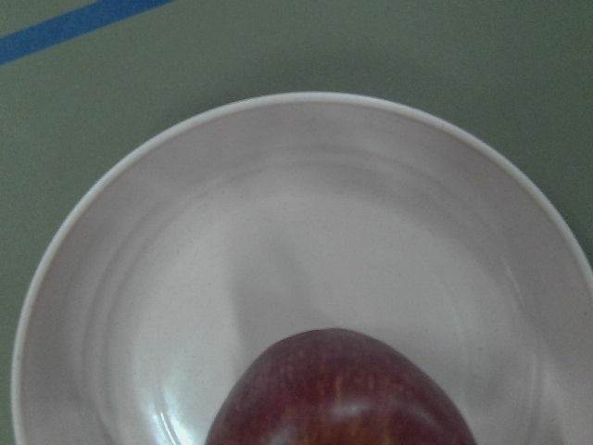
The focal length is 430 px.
> Estimate the camera's range to the point at x=101, y=226. Answer in m. Reply in plain English.
Its depth is about 0.147 m.
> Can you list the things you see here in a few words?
A red apple, a pale plate, and a blue strip on a grey-green surface.
> From this vantage point, how far off is the point at x=509, y=218 in m? Reply in plain English.
The point at x=509, y=218 sits about 0.150 m away.
> Who is nearer to the camera, the apple at x=343, y=390 or the plate at x=279, y=205? Reply in plain English.
The closer one is the apple.
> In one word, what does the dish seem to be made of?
Plastic
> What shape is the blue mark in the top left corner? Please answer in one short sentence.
It is a straight, narrow strip.
